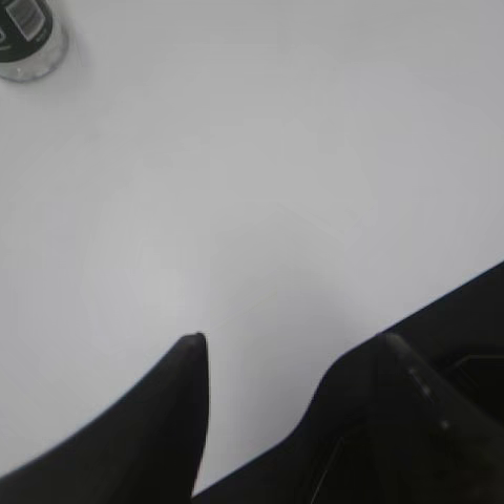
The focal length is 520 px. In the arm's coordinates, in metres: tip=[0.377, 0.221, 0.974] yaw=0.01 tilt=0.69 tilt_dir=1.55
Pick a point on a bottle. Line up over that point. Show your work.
Bottle: pixel (17, 36)
Spot straight below the gripper: (272, 391)
Gap right in the image ≈ -0.161 m
Gap up in the image ≈ 0.209 m
Image right, in the arm's axes = (cos(yaw), sin(yaw)) = (cos(0.01), sin(0.01)) = (1.000, 0.010)
Image up, in the arm's axes = (-sin(yaw), cos(yaw)) = (-0.010, 1.000)
Move = gap right * image right + gap up * image up = -0.161 * (1.000, 0.010) + 0.209 * (-0.010, 1.000) = (-0.163, 0.207) m
Goal = tip + move = (0.377, 0.221) + (-0.163, 0.207) = (0.214, 0.428) m
Distance to move = sqrt((-0.163)^2 + 0.207^2) = 0.263 m
Lined up before moving (within 0.02 m)? 0.263 >= 0.02, so no
